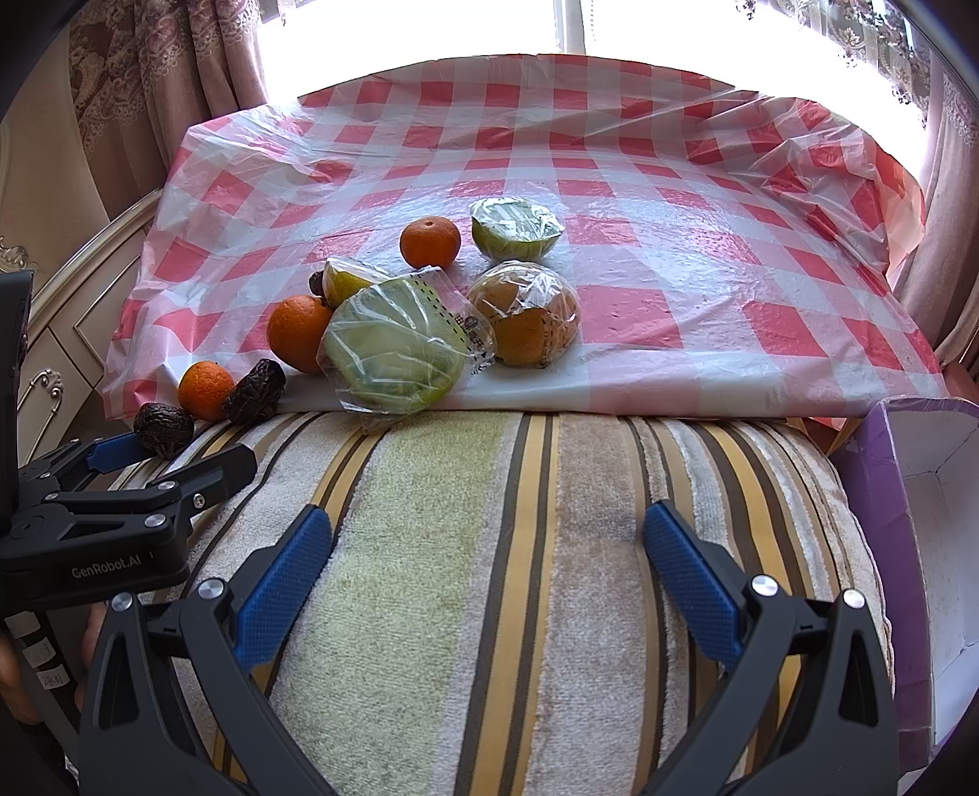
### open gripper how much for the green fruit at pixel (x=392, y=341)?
Roughly 5.3 centimetres.

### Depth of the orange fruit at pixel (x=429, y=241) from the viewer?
Roughly 22.5 centimetres.

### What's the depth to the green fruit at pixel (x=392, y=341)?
Roughly 15.3 centimetres.

